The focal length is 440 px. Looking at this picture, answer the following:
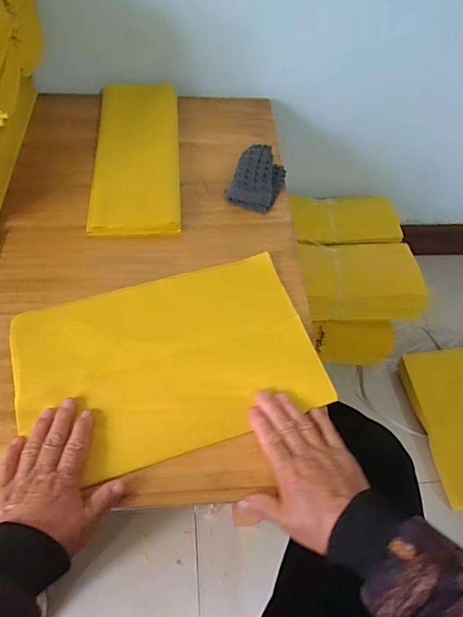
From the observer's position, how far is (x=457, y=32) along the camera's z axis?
2.976 ft

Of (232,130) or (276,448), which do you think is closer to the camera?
(276,448)

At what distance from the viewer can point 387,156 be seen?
111.5 centimetres

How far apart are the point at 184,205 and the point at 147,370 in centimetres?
25.9

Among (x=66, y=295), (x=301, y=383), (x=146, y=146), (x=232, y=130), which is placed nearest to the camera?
(x=301, y=383)

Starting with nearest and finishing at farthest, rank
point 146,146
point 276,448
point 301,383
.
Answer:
point 276,448 → point 301,383 → point 146,146

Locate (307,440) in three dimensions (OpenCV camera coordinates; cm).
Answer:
(7.4, 12.9, 42.5)

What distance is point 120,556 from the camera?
772 millimetres

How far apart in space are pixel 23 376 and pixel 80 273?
0.506 ft

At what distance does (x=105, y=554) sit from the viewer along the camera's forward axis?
2.521 feet

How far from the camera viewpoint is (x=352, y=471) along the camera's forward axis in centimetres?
40.5

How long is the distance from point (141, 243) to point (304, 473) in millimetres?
355

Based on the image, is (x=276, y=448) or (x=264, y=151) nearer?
(x=276, y=448)

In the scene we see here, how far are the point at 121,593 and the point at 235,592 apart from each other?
0.645ft

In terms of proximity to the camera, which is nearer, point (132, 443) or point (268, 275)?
point (132, 443)

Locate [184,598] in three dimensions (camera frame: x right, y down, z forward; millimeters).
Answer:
(-81, 500, 752)

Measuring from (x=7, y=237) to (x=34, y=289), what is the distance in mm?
89

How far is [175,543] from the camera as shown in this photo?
2.609ft

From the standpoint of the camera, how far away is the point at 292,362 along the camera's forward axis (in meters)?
0.487

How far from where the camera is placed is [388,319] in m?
0.840

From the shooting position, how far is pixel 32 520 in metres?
0.356

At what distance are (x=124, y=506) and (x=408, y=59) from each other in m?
1.067

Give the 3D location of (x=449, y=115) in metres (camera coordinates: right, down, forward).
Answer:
(0.498, -0.440, 0.997)
